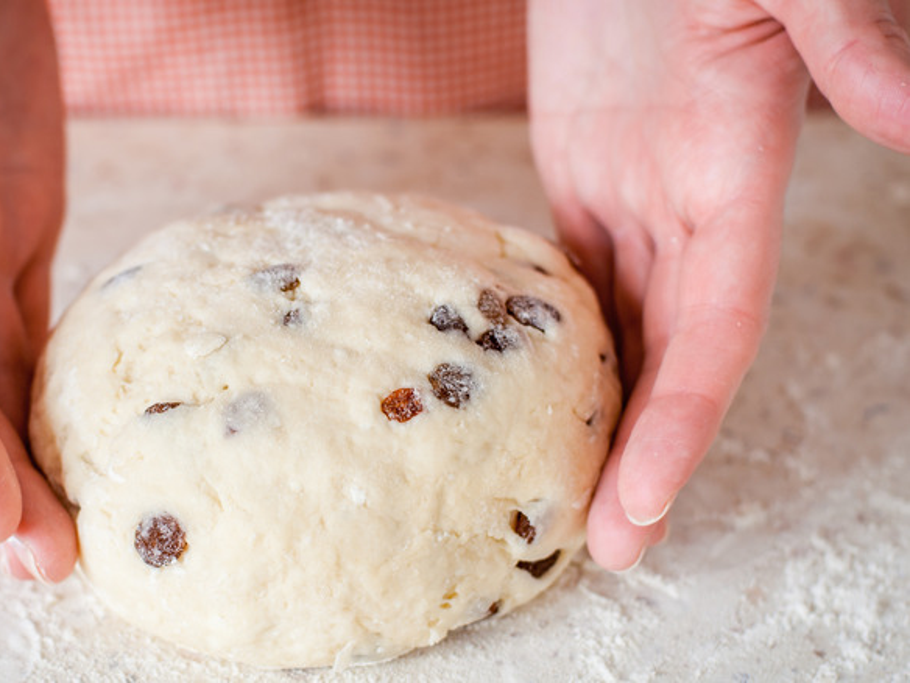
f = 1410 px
The raisin dough is roughly 16.5 centimeters across.
The raisin dough sits 39.1 centimeters from the camera.
